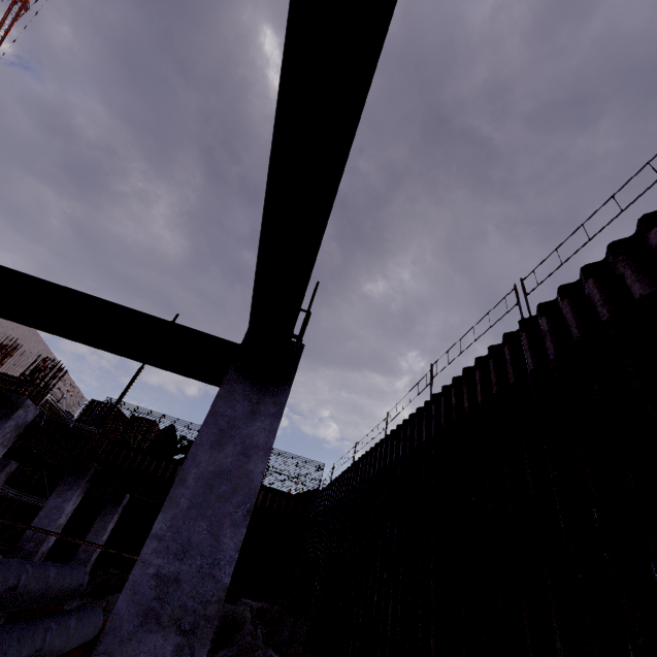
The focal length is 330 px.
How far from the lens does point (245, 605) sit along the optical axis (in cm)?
1140

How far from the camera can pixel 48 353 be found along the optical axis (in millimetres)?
40866

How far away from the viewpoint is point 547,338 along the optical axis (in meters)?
5.83

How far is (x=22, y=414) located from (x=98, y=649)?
7.15 metres

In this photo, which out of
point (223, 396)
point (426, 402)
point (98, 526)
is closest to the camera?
point (223, 396)

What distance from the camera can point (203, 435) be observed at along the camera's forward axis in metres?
2.64

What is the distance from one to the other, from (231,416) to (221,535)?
86cm

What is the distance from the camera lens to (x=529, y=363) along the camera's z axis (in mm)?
6056

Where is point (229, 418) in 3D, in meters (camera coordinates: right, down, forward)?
(-0.84, 0.77, 2.78)

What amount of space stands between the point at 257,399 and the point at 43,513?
37.1ft

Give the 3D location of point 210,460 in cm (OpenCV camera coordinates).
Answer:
(-91, 103, 255)

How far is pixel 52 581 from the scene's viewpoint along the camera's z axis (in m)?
6.12

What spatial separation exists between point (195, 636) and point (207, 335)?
7.54ft

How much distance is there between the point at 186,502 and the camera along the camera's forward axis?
2350 mm

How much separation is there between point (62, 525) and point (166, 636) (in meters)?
11.5

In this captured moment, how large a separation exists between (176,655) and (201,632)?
150mm

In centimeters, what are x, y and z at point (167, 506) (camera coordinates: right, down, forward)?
(-113, 126, 231)

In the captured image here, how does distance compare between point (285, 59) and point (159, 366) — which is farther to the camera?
point (159, 366)

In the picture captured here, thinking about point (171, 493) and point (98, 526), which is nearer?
point (171, 493)

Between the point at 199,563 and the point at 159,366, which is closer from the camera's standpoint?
the point at 199,563

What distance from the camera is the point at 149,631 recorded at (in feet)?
6.34

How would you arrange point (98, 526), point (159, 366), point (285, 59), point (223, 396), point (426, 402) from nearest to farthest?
1. point (285, 59)
2. point (223, 396)
3. point (159, 366)
4. point (426, 402)
5. point (98, 526)

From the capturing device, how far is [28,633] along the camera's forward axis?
4.89 meters
